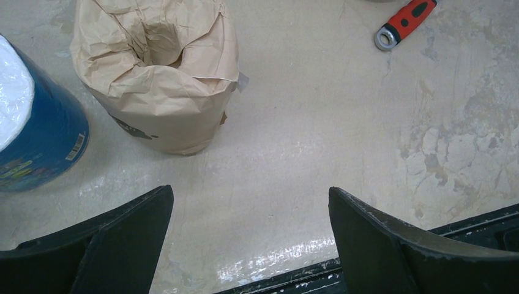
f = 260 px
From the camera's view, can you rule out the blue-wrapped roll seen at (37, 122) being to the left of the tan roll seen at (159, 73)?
no

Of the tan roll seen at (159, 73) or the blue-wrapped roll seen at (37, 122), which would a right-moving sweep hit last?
the tan roll

